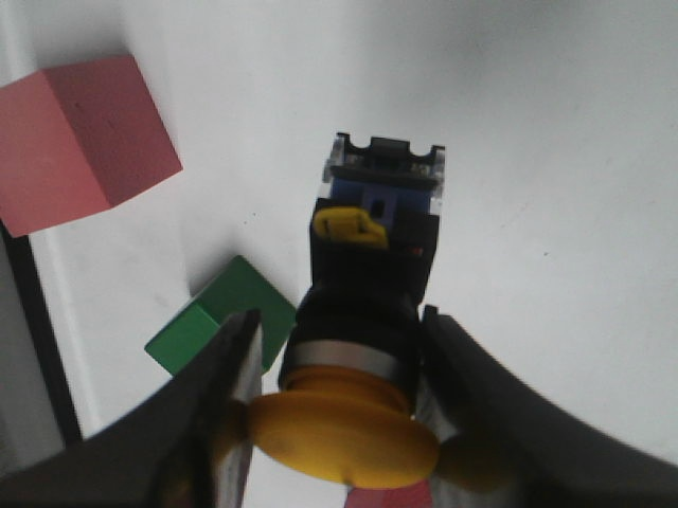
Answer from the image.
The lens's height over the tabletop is 231 millimetres.
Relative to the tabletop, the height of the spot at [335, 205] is 124 millimetres.
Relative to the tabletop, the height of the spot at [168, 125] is 0 millimetres.
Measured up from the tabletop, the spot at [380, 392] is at 154 millimetres.
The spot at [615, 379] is 0 millimetres above the tabletop.
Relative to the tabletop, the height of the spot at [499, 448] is 176 millimetres.
